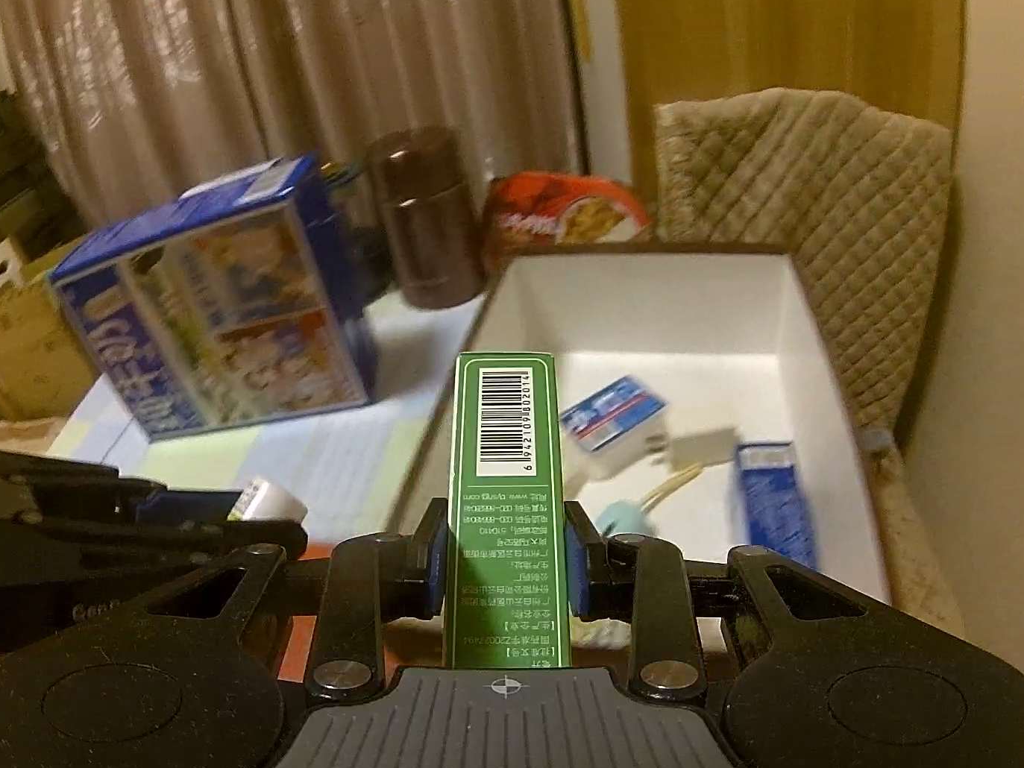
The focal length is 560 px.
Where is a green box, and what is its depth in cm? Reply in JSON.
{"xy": [508, 593], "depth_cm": 11.5}
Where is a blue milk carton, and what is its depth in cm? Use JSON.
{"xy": [218, 306], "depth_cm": 43.8}
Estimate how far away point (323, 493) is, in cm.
45.1
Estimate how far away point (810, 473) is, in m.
0.35
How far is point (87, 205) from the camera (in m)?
1.55
